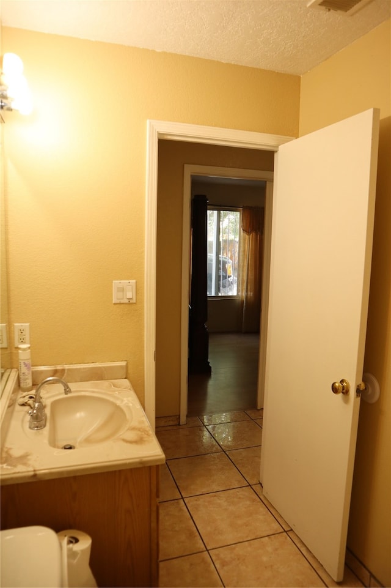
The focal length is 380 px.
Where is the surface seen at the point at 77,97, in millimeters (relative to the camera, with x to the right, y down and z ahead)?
(-569, -943, 1844)

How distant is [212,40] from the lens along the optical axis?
181 centimetres

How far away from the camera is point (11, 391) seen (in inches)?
65.1

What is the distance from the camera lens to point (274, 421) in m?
2.21

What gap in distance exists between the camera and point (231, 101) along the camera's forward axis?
6.81 feet

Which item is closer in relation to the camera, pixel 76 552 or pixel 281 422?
pixel 76 552

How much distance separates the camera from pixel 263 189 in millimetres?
6672

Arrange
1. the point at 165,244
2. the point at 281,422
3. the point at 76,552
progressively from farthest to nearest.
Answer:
the point at 165,244 → the point at 281,422 → the point at 76,552

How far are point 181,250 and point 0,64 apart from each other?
176 cm

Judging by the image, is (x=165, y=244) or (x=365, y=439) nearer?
(x=365, y=439)

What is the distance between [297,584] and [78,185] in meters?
2.12

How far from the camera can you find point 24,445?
138 cm

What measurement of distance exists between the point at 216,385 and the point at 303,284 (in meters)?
2.62

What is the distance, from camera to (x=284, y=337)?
209 cm

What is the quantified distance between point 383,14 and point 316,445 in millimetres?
1916

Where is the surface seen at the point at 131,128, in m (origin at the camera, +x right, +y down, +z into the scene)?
(-0.32, -0.83, 1.94)

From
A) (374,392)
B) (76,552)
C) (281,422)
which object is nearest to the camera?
(76,552)

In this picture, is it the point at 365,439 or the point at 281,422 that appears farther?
the point at 281,422

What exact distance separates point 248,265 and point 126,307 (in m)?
4.98

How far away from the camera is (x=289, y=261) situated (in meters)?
2.04

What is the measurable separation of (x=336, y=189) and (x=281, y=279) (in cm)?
58

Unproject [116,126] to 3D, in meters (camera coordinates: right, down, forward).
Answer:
(-0.39, -0.84, 1.91)

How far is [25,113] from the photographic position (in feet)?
5.67
